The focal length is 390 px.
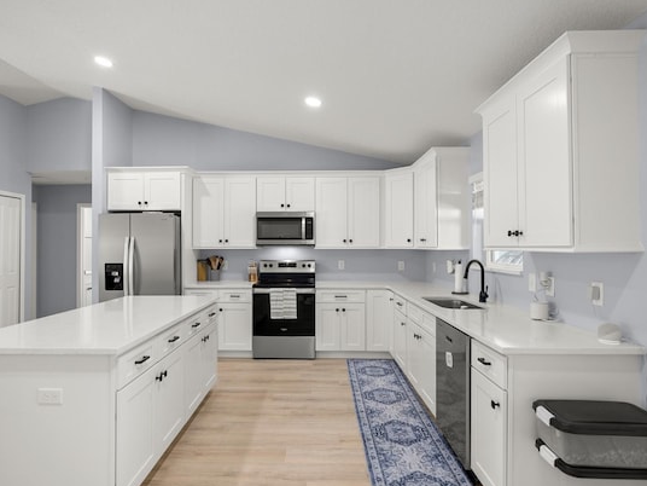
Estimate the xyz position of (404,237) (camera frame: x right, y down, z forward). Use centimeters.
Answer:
(98, -7, 483)

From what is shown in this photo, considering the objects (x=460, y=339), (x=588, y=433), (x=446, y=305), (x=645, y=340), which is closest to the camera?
(x=588, y=433)

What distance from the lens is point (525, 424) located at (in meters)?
1.91

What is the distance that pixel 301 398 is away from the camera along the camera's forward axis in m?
3.58

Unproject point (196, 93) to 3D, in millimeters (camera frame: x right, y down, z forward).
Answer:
(-1391, -1622, 4238)

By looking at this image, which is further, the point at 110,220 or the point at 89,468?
the point at 110,220

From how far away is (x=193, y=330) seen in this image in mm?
2968

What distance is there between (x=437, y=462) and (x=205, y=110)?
4.35 metres

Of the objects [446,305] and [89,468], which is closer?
[89,468]

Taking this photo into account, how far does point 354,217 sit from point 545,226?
10.3ft

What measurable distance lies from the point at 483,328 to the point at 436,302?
1129mm

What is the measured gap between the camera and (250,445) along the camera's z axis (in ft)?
8.92

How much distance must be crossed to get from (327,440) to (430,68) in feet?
8.90

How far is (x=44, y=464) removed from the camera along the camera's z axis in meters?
1.77

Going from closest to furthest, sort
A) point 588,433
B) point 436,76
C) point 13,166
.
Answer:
point 588,433
point 436,76
point 13,166

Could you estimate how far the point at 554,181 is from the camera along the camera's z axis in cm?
200

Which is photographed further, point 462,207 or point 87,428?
point 462,207

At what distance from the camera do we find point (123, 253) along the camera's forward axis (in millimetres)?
4414

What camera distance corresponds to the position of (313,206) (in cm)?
508

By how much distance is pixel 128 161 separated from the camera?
530 centimetres

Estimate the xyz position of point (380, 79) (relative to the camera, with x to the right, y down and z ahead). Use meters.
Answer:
(0.44, -1.27, 3.08)

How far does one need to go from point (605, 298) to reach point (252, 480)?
2.22 meters

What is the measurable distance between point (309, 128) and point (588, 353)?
368 cm
